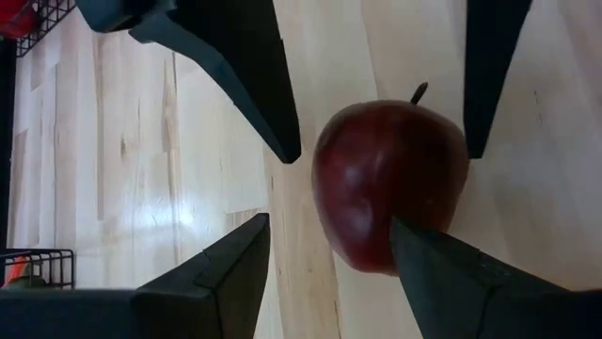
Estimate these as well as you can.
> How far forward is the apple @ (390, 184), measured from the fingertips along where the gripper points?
Estimated 0.8 cm.
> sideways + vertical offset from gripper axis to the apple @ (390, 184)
You'd go 2.2 cm right and 1.3 cm up.
